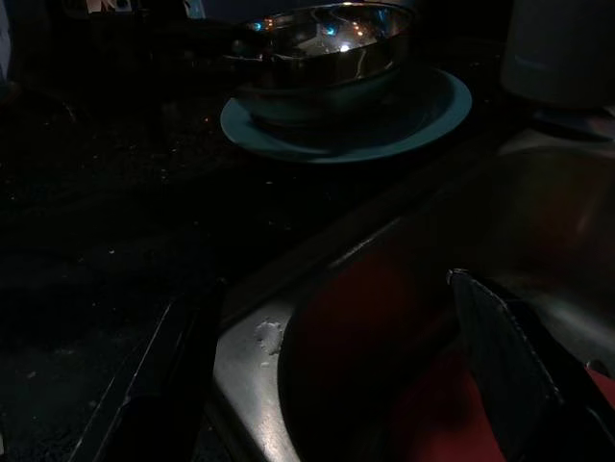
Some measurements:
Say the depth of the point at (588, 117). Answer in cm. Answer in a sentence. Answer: In this image, the depth of the point at (588, 117) is roughly 31.3 cm.
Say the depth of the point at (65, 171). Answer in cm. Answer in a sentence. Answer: In this image, the depth of the point at (65, 171) is roughly 35.6 cm.
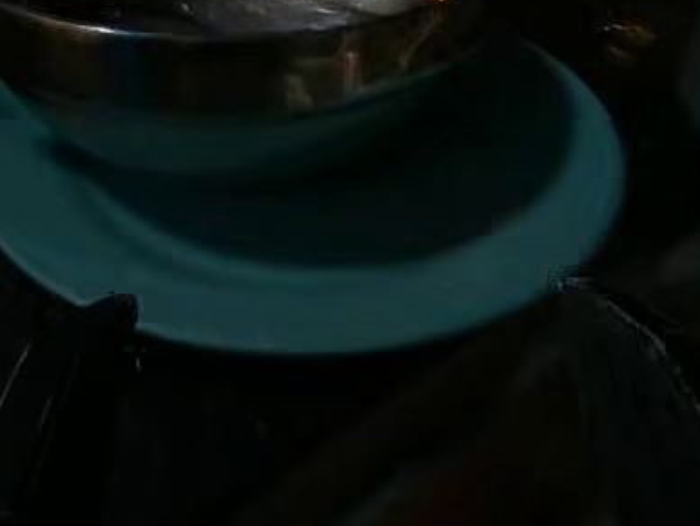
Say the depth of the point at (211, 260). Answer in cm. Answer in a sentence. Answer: In this image, the depth of the point at (211, 260) is roughly 20.4 cm.
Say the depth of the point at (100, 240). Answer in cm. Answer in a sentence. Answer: In this image, the depth of the point at (100, 240) is roughly 20.2 cm.
